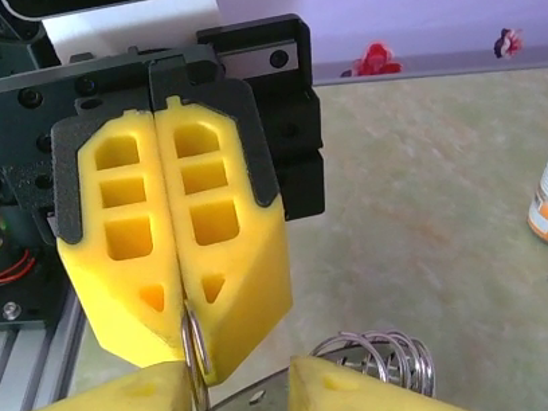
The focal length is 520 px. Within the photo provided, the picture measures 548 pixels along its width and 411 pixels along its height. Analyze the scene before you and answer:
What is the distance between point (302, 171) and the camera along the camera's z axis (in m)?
0.176

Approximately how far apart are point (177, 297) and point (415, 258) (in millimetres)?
358

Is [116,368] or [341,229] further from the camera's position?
[341,229]

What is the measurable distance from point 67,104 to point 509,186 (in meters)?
0.445

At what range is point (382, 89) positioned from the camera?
0.626m

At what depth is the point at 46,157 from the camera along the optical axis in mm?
151

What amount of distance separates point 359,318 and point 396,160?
19.4cm

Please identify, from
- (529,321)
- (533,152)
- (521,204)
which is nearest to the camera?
(529,321)

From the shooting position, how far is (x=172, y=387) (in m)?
0.079

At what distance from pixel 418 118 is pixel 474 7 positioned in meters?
0.219

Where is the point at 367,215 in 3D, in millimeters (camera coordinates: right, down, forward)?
(82, 8, 474)

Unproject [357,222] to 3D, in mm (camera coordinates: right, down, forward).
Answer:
(73, 14, 468)

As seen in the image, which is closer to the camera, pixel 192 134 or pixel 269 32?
pixel 192 134

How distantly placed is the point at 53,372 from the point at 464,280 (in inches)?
12.42

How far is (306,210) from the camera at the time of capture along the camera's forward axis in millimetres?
187

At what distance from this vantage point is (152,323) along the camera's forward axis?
102mm

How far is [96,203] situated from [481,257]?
38.2 centimetres

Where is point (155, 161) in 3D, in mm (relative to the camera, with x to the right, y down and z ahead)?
(-28, -10, 123)

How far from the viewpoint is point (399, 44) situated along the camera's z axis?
71.2 centimetres

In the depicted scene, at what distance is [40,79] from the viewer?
140 millimetres

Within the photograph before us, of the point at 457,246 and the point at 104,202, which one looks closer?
the point at 104,202

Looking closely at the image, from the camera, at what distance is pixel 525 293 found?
1.339ft

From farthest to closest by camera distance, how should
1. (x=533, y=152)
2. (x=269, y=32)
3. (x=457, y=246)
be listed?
(x=533, y=152) > (x=457, y=246) > (x=269, y=32)
